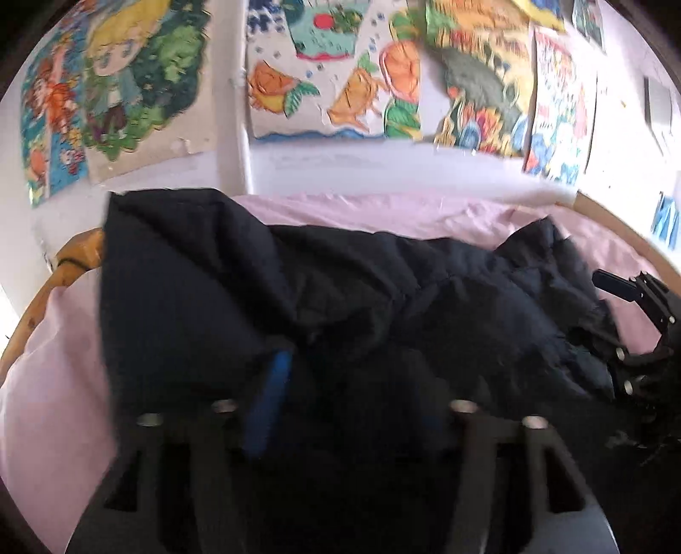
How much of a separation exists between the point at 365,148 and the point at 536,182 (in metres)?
0.416

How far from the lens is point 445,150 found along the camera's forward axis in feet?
1.273

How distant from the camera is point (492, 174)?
0.428 meters

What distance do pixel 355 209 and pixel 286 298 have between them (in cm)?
19.7

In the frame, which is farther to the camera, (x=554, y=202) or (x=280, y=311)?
(x=554, y=202)

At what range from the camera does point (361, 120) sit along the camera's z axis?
333 millimetres

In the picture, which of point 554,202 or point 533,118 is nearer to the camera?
point 533,118

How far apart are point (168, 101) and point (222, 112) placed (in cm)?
9.3

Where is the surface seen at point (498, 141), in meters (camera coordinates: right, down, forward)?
(0.299, -0.279, 0.382)

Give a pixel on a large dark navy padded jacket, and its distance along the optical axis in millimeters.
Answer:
(323,298), 157 millimeters

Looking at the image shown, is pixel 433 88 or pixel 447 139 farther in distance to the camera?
pixel 447 139

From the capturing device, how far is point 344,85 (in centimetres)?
29.3

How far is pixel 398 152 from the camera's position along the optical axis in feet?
1.245

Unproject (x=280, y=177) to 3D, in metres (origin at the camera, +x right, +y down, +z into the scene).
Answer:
(-0.096, -0.168, 0.369)

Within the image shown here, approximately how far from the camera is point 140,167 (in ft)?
0.943

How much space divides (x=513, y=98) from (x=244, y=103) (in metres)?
0.472

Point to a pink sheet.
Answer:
(55, 383)

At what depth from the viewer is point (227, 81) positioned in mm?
251

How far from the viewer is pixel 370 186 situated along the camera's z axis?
41.0 cm
